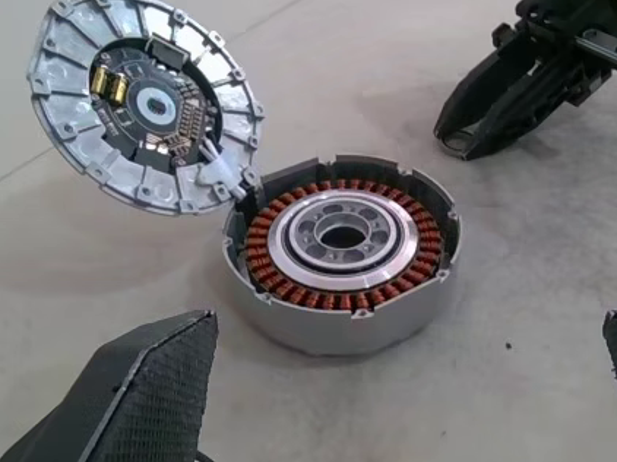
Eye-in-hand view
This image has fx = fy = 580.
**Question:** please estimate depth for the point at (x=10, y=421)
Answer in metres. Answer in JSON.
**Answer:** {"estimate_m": 0.200}

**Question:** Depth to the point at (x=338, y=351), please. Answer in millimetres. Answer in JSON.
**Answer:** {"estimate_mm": 207}

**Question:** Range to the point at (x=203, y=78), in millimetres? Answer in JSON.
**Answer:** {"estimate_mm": 250}

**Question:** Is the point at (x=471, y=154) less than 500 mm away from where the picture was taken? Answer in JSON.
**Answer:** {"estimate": true}

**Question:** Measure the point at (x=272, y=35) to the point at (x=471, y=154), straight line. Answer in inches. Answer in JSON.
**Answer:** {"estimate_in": 7.2}

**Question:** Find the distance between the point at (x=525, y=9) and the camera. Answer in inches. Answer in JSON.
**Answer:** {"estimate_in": 12.0}

